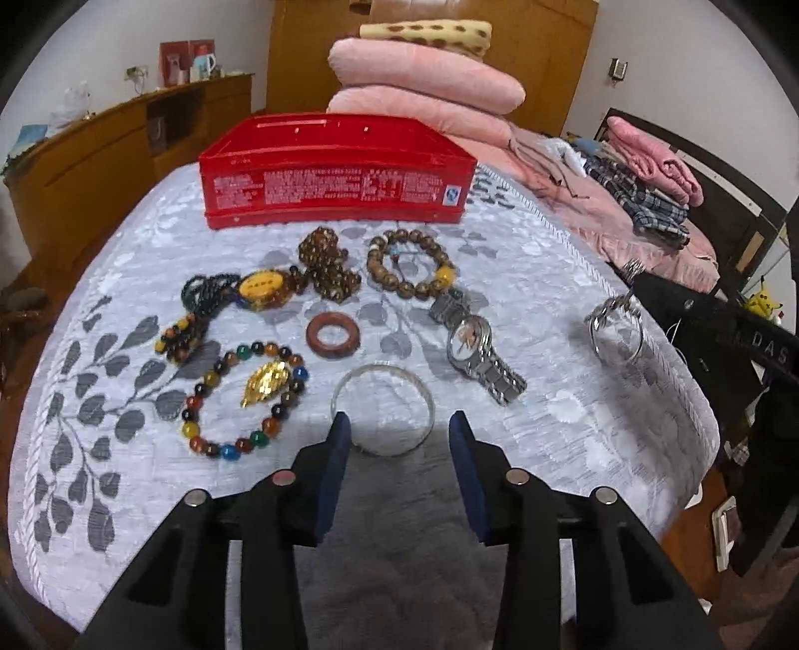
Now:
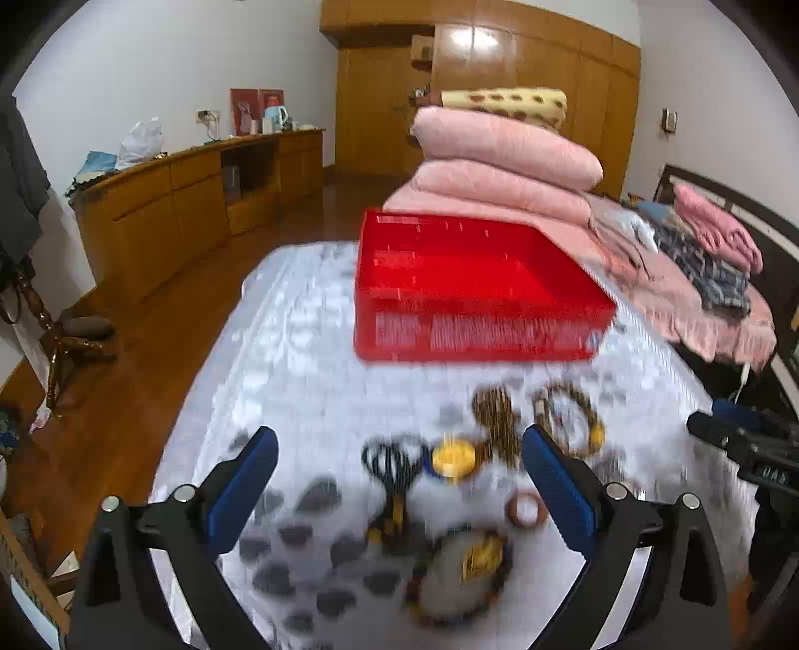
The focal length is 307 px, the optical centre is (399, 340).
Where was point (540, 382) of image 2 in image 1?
[383, 230]
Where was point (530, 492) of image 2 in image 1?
[344, 318]
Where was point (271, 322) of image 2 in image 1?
[149, 217]
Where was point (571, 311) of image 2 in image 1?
[411, 159]
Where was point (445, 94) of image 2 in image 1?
[364, 26]
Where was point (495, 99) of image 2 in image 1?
[414, 29]
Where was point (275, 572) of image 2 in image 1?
[95, 401]
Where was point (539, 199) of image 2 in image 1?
[455, 120]
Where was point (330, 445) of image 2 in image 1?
[163, 291]
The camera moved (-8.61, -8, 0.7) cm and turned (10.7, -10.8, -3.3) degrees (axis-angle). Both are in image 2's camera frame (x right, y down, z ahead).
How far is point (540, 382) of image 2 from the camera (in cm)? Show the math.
In image 1: (383, 230)
Lens distortion: too large to triangulate
Depth ≈ 25.5 cm
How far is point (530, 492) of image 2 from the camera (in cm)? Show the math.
In image 1: (344, 318)
Lens distortion: too large to triangulate
Depth ≈ 17.1 cm
